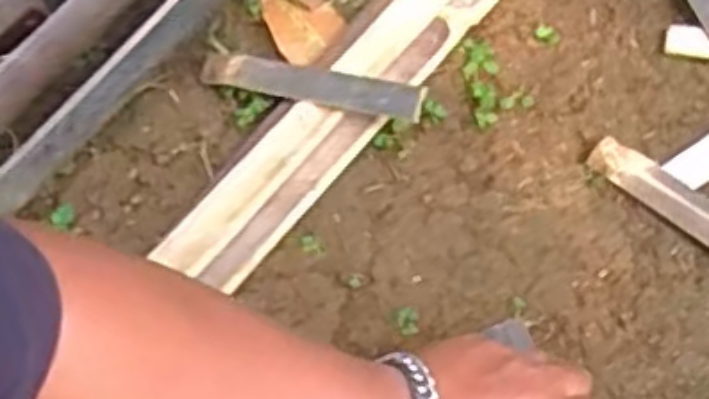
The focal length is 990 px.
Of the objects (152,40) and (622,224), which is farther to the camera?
(152,40)

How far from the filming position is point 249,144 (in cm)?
67.3

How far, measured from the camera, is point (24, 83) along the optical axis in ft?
2.09

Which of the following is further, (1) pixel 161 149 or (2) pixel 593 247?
(1) pixel 161 149

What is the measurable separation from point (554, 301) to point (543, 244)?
0.04 meters

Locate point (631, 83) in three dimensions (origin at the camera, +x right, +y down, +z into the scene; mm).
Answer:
(188, -80, 664)

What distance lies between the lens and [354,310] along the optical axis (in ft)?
2.08

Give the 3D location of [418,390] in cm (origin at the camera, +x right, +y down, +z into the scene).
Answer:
(3.1, 9.4, 48.5)

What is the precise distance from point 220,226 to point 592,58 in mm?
273

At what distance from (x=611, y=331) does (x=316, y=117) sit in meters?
0.23

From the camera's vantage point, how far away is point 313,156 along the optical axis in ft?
2.17

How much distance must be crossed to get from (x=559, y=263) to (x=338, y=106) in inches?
6.92

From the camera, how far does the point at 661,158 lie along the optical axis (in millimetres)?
630

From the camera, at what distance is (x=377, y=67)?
67.7 cm

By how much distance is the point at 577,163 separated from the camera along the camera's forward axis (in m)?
0.64

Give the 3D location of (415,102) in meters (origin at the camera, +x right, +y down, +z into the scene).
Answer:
(0.040, -0.061, 0.641)

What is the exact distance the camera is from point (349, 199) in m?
0.66

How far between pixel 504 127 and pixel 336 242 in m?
0.14

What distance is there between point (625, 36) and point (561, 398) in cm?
29.0

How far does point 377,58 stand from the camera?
0.68 meters

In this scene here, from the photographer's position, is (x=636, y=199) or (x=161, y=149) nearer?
(x=636, y=199)
